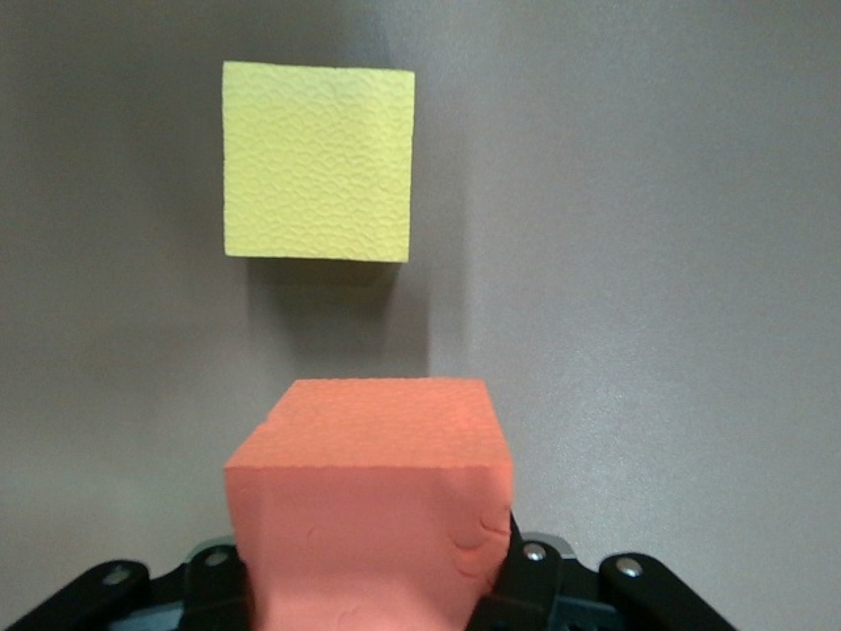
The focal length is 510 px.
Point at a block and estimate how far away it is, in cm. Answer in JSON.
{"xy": [369, 489], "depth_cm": 10.7}
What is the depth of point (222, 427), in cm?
24.2
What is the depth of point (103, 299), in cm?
23.8
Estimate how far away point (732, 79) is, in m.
0.209
